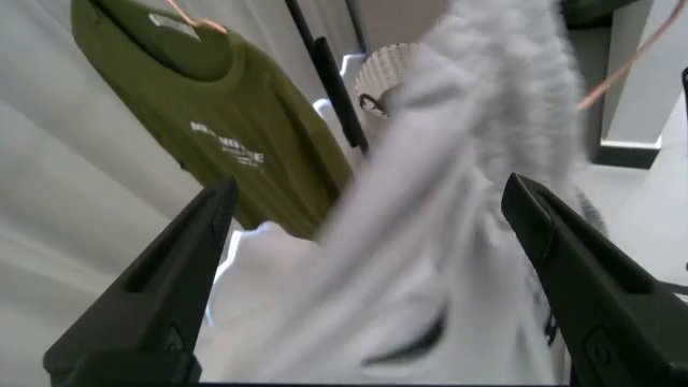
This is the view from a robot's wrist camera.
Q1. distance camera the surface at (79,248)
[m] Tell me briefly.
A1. The camera is 0.948 m from the surface at (79,248).

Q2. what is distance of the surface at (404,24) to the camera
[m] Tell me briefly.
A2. It's about 1.639 m away.

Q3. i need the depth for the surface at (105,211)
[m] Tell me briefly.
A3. Looks like 1.008 m.

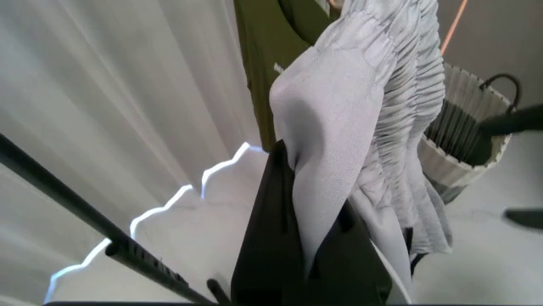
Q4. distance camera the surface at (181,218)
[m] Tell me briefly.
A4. The camera is 1.340 m from the surface at (181,218).

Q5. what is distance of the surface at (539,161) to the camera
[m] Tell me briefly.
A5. It's about 1.205 m away.

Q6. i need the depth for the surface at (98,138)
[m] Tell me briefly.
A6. Looks like 1.004 m.

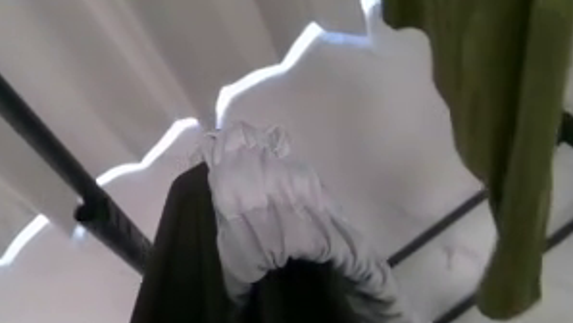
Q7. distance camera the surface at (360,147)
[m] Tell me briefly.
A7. The camera is 1.414 m from the surface at (360,147).

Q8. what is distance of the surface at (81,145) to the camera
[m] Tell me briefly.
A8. It's about 1.408 m away.

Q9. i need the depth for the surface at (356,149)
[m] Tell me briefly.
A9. Looks like 1.414 m.

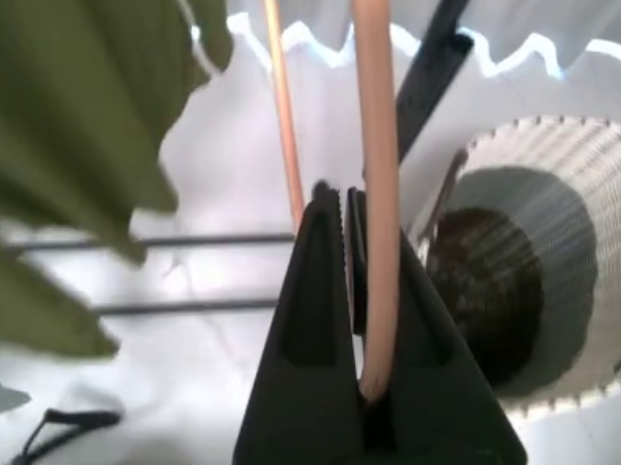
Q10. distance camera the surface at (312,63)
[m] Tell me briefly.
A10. The camera is 1.290 m from the surface at (312,63).

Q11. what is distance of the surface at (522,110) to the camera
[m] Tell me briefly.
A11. It's about 1.340 m away.

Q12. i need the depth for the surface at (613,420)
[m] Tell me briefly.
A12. Looks like 1.091 m.

